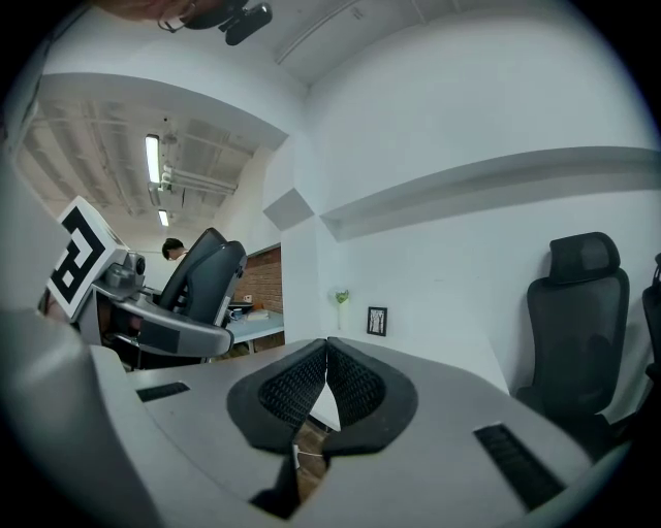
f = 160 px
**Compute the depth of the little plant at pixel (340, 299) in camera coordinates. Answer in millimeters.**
866 millimeters

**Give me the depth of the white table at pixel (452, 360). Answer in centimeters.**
53.8 centimeters

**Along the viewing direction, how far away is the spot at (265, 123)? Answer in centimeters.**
79.3 centimeters

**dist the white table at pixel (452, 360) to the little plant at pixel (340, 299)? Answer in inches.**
25.7 inches

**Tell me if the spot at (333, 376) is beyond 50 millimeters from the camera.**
Yes

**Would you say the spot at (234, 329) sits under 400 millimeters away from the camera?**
No

